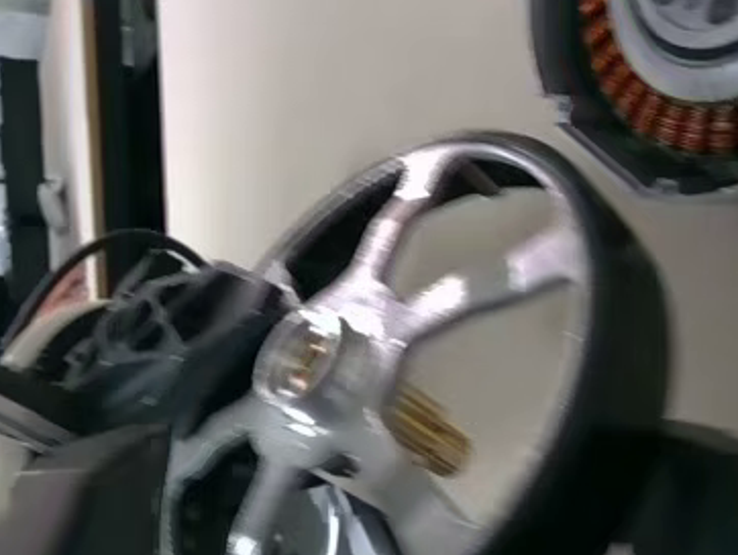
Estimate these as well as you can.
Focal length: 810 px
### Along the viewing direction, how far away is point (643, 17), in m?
roughly 0.153 m

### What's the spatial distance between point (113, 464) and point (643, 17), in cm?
roughly 12.1 cm

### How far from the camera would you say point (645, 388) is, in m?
roughly 0.106 m

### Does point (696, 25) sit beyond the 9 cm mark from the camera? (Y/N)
Y

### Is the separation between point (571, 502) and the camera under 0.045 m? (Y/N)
N

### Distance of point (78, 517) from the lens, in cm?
roughly 7.7 cm

